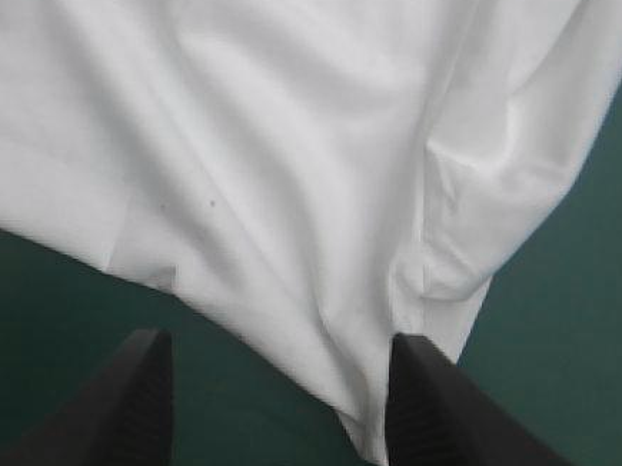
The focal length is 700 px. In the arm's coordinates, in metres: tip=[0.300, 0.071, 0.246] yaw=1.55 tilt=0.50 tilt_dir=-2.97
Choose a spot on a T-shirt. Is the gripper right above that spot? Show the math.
T-shirt: pixel (245, 100)
Going straight down, the gripper lands at: (315, 330)
Error right in the picture ≈ -0.030 m
Error up in the picture ≈ 0.093 m
Picture right, in the arm's axes = (cos(yaw), sin(yaw)) = (cos(1.55), sin(1.55)) = (0.021, 1.000)
Picture up, in the arm's axes = (-sin(yaw), cos(yaw)) = (-1.000, 0.021)
Move = error right × picture right + error up × picture up = -0.030 × (0.021, 1.000) + 0.093 × (-1.000, 0.021) = (-0.094, -0.028) m
Goal = tip + move = (0.300, 0.071) + (-0.094, -0.028) = (0.206, 0.043) m
Distance to move = √((-0.094)² + (-0.028)²) = 0.098 m
Lined up (within 0.02 m)? 0.098 ≥ 0.02, so no
